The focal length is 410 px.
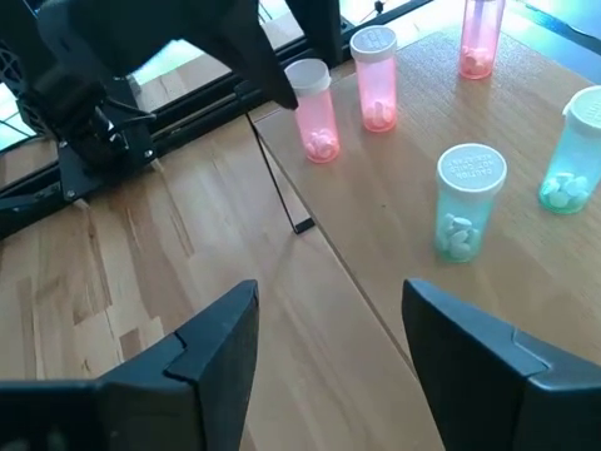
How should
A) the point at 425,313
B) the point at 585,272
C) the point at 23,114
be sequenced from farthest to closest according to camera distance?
the point at 23,114
the point at 585,272
the point at 425,313

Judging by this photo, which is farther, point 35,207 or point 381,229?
point 35,207

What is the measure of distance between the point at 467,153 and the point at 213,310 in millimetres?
132

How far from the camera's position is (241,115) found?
544mm

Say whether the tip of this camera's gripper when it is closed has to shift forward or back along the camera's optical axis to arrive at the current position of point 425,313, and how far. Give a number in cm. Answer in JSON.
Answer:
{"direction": "back", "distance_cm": 1.7}

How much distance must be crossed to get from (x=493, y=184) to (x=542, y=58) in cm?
17.7

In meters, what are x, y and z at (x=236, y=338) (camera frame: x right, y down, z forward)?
(-0.012, 0.021, 0.076)

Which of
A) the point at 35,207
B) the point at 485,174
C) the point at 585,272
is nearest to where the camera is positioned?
the point at 485,174

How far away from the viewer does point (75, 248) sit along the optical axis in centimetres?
47.4

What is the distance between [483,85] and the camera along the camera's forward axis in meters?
0.28

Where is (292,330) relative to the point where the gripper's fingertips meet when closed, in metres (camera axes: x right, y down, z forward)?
(-0.017, 0.075, 0.254)

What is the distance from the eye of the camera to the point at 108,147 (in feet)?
1.63

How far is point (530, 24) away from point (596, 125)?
2059 millimetres

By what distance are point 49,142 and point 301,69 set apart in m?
0.54

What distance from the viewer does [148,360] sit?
0.206ft

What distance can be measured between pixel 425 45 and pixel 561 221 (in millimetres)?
174

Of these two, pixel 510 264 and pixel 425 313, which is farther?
pixel 510 264

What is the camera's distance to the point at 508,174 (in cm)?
23.3

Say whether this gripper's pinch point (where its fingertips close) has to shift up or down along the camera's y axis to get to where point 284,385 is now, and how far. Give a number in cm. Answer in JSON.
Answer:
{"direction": "down", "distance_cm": 11.5}

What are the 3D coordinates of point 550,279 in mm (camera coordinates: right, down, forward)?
(121, 26, 196)

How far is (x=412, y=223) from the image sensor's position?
228 mm

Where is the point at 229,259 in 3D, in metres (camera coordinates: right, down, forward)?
(-0.073, 0.035, 0.419)

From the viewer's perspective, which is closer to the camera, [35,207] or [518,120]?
[518,120]

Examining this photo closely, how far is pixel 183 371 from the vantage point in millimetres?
59

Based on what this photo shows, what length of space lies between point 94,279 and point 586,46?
2.01 m

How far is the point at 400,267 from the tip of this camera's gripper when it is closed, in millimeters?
114

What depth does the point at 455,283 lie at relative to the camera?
0.669 feet
